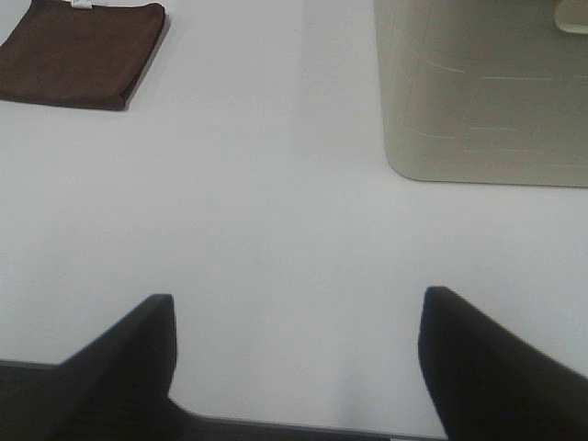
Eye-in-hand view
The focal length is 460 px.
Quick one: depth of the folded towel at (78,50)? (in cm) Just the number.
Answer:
50.5
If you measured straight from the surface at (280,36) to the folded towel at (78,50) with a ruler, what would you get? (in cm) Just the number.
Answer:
22.2
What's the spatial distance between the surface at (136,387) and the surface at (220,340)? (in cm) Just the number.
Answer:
24.1
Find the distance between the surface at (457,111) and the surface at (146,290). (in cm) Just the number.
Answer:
26.3
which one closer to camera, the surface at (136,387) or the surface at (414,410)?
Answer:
surface at (136,387)
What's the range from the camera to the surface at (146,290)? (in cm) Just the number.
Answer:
34.9
